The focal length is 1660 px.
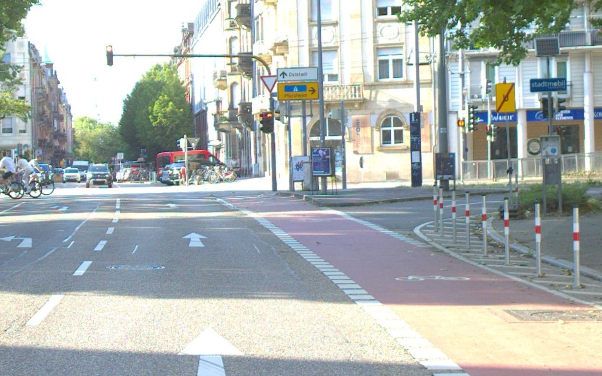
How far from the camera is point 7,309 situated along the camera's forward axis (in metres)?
15.9

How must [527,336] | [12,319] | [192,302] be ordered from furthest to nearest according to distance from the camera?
1. [192,302]
2. [12,319]
3. [527,336]

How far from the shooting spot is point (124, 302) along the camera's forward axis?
54.9ft

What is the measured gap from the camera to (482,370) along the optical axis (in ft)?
38.5

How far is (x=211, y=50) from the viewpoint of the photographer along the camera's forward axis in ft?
219

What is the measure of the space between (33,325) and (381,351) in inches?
132

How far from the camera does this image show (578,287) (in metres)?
18.7

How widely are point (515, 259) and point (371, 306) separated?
303 inches

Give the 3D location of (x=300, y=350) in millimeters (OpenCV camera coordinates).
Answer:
(-7, 1252, 12890)

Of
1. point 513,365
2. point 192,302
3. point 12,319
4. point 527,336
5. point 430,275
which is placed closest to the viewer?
point 513,365

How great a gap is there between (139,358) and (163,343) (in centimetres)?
99

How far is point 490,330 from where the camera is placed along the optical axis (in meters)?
14.3

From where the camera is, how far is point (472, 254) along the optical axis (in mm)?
25030

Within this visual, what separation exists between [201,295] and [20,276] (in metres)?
3.41

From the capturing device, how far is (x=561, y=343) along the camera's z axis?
13405 millimetres

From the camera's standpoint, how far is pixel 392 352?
12.9 m

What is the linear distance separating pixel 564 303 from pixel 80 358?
6163mm

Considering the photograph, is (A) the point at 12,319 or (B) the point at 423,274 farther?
(B) the point at 423,274

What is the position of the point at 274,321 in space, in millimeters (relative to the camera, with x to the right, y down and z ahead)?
(-243, 1198, 15018)

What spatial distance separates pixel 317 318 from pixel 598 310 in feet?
9.22

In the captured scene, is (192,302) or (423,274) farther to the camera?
(423,274)

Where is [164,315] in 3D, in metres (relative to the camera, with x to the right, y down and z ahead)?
(-1.27, 1.17, 15.42)

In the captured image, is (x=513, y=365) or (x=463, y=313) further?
(x=463, y=313)
